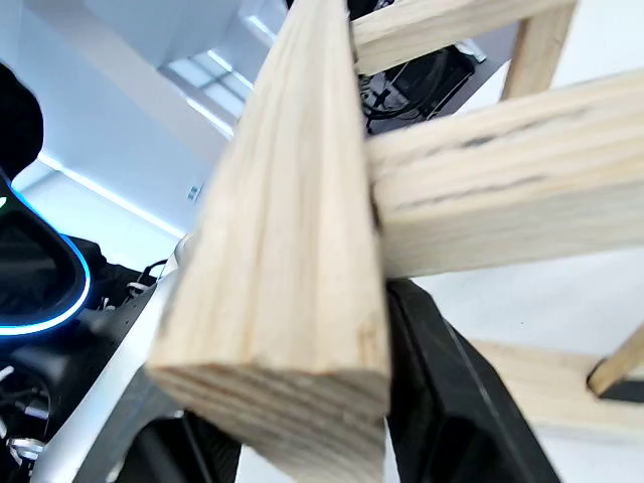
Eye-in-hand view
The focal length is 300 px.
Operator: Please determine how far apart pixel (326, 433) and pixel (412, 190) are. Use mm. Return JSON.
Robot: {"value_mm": 52}
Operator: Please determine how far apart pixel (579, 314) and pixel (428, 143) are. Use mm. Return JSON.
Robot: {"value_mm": 296}
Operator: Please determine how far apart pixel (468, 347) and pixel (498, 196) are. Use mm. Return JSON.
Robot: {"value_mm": 30}
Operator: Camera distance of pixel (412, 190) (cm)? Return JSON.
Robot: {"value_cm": 6.3}
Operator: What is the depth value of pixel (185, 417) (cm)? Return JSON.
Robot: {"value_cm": 5.6}
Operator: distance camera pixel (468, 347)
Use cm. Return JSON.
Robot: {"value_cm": 6.0}
